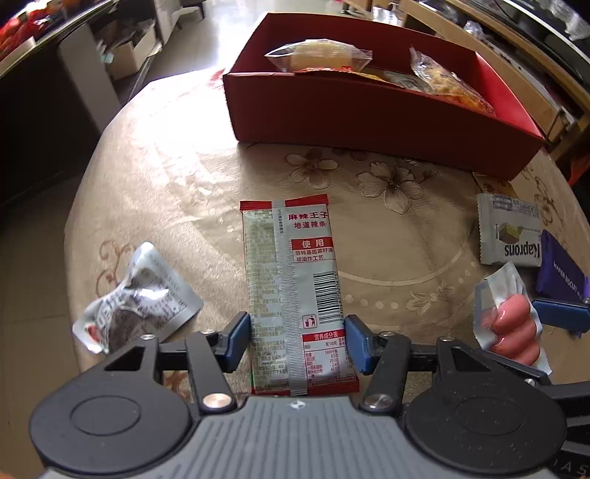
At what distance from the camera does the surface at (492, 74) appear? roughly 20.5cm
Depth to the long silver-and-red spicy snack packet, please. roughly 14.7cm
